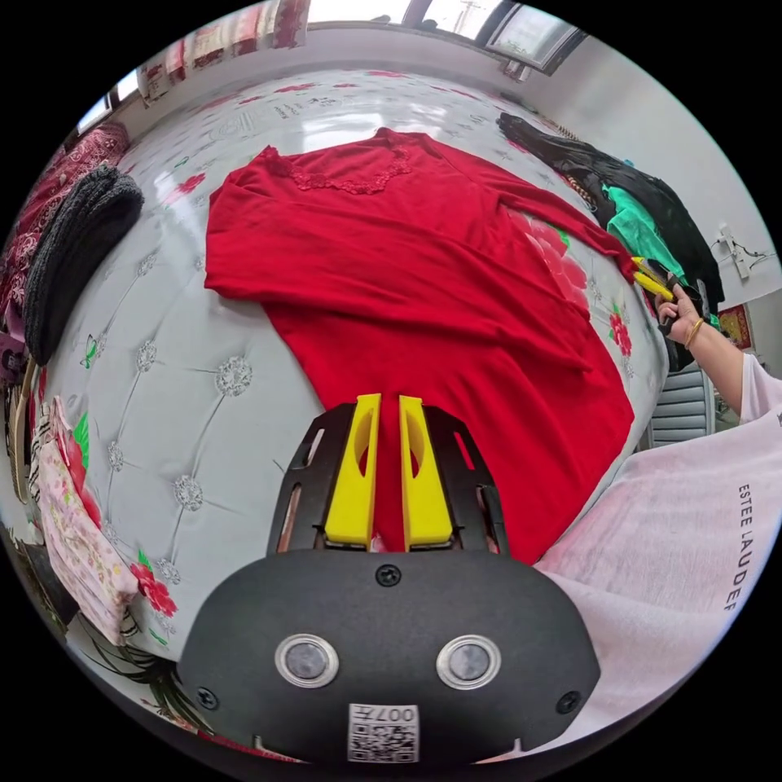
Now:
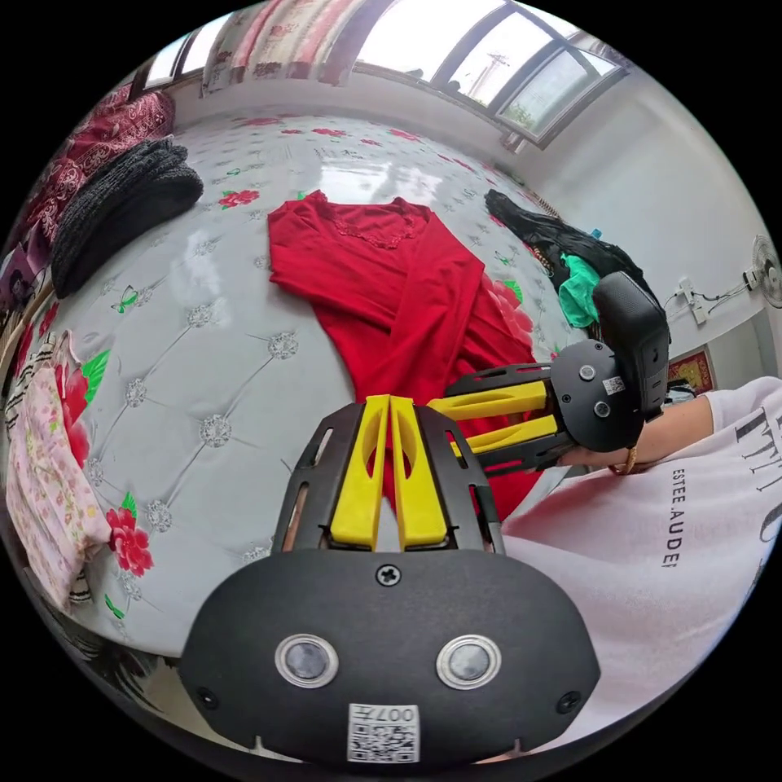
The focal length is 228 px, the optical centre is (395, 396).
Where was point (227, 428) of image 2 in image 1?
[198, 490]
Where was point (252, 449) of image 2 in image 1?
[228, 512]
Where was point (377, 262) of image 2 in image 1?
[354, 216]
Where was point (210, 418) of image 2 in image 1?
[180, 479]
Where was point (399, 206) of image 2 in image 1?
[385, 138]
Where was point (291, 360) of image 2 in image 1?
[246, 394]
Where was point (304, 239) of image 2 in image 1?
[248, 213]
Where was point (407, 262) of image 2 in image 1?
[401, 207]
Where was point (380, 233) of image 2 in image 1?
[358, 175]
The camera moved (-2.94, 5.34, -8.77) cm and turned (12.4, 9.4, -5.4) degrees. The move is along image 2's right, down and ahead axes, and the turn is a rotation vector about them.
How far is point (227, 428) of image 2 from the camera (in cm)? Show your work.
Same point in image 1: (198, 490)
Lens distortion: too large to triangulate
Depth ≈ 17.4 cm
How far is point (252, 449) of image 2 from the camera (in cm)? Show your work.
Same point in image 1: (228, 512)
Lens distortion: too large to triangulate
Depth ≈ 17.8 cm
